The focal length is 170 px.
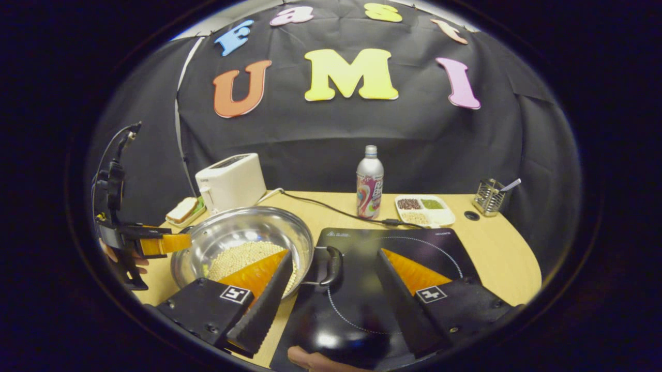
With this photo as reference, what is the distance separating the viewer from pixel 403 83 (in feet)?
1.507

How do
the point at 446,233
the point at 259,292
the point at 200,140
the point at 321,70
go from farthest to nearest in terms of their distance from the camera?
the point at 200,140 → the point at 321,70 → the point at 446,233 → the point at 259,292

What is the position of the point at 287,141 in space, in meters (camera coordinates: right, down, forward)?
(-0.178, -0.220, 0.615)

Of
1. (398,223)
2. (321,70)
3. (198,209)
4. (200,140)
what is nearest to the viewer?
(398,223)

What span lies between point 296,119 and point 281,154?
6.89 inches

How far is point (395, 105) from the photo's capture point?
509 mm

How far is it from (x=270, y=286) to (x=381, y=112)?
637 millimetres

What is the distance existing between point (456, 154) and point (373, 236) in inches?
22.47

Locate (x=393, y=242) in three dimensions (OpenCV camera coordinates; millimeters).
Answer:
(108, 105, 265)

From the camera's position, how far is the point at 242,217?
12.62 inches

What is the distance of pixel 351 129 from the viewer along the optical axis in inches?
22.80

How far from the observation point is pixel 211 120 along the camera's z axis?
51.6 centimetres

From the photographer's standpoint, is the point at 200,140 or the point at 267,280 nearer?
the point at 267,280

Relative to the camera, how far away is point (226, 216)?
310 mm

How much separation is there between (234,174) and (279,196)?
20.7cm

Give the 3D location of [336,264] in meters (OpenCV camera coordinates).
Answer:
(0.005, 0.115, 0.204)

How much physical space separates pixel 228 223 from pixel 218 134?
0.513 m

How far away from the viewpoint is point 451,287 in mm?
60

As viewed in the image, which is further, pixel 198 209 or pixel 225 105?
pixel 225 105

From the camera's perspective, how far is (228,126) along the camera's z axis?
553 mm

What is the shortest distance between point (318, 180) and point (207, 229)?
19.04 inches

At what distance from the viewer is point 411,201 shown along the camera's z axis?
17.99 inches

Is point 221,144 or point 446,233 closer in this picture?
point 446,233
